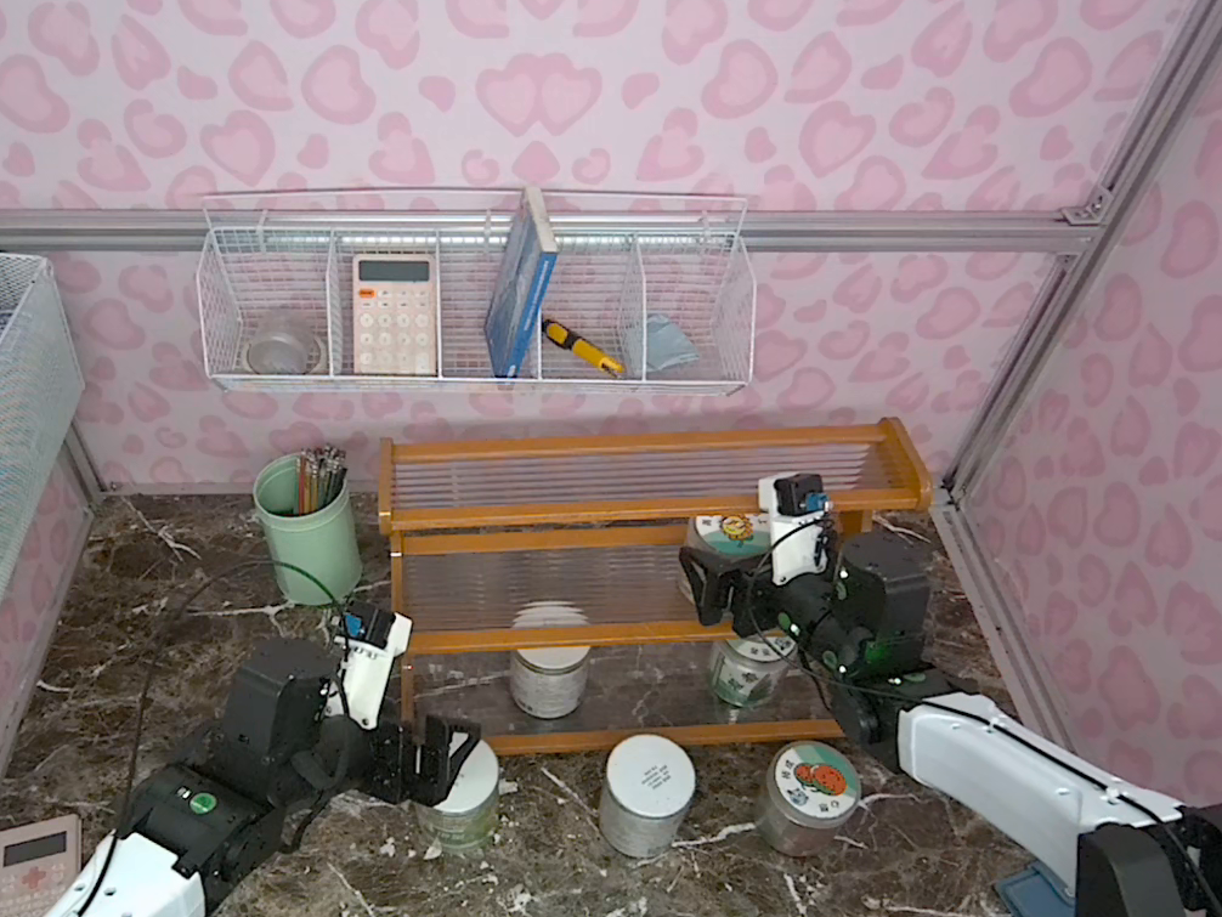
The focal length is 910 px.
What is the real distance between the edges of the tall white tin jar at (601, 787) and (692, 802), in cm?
8.4
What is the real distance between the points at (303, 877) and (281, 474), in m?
0.450
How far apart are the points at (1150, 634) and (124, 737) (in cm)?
109.1
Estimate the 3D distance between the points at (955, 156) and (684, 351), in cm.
32.9
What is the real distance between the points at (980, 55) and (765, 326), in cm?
33.0
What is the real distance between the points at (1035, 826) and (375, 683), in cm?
44.0
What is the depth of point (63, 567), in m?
1.208
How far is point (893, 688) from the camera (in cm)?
66.8
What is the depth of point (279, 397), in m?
1.178
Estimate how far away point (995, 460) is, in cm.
120.7
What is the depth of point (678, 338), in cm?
103.0
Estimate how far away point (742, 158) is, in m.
0.938
